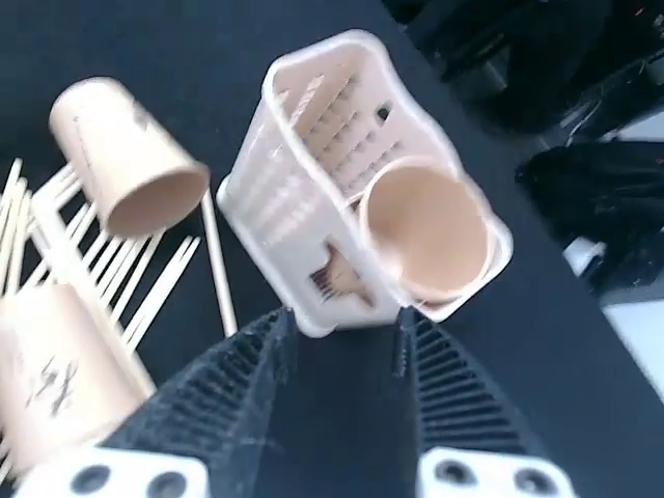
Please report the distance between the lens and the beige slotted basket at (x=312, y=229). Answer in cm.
26.9 centimeters.

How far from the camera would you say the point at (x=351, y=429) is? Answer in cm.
35.8 centimeters.

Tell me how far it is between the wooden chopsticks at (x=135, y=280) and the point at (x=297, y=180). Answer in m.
0.151 meters.

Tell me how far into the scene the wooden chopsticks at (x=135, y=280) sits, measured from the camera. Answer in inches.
12.7 inches.

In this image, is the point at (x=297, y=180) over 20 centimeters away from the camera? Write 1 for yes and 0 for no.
1

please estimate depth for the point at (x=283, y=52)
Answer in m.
0.410 meters.

